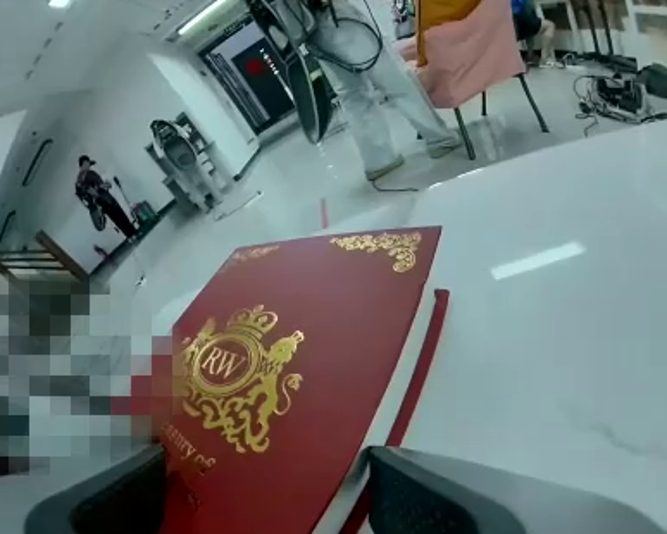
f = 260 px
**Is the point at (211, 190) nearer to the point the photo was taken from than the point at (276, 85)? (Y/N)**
Y

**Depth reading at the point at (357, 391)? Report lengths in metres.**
0.09 m

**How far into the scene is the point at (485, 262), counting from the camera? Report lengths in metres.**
0.18 m

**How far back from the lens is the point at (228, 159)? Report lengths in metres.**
3.65 m

